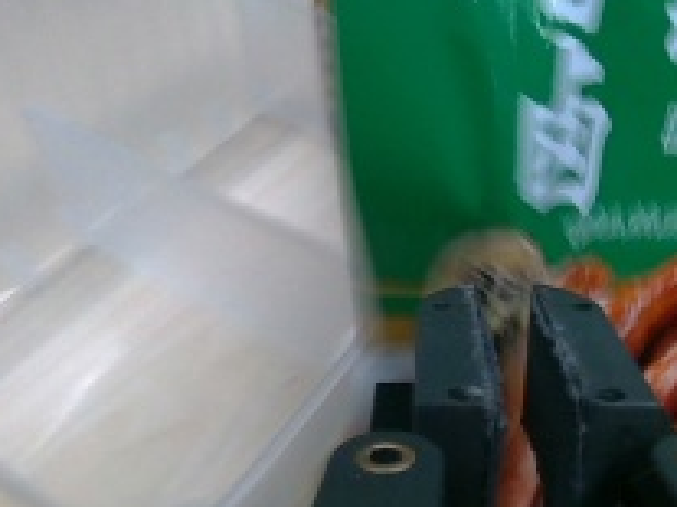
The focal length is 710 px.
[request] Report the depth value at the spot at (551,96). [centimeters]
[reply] about 13.1 cm
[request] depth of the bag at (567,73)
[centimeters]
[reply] about 13.2 cm
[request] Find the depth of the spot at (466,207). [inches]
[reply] about 4.7 in
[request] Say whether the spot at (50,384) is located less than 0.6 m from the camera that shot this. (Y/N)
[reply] Y
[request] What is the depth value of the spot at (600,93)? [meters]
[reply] about 0.134 m
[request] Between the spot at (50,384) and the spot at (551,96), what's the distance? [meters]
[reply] about 0.182 m
